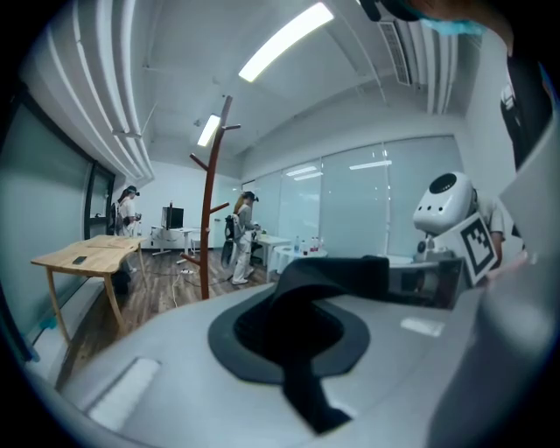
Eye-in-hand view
> what depth is the surface at (370, 117) at
(in feet) Reply in plain English.
It's roughly 6ft from the lens.
> Which one is deeper in the image, the surface at (215, 241) or the surface at (178, 290)? Reply in plain English.
My answer is the surface at (215, 241).
> Of the two, the surface at (185, 280) and the surface at (291, 218), which one is farther back? Reply in plain English.
I'd go with the surface at (291, 218).
> How far away does the surface at (317, 171) sit from the point where this was shot? (in feet) Reply in plain English.
8ft, roughly.
> the depth at the surface at (252, 116)? (in feet) Reply in plain English.
About 9ft from the camera.
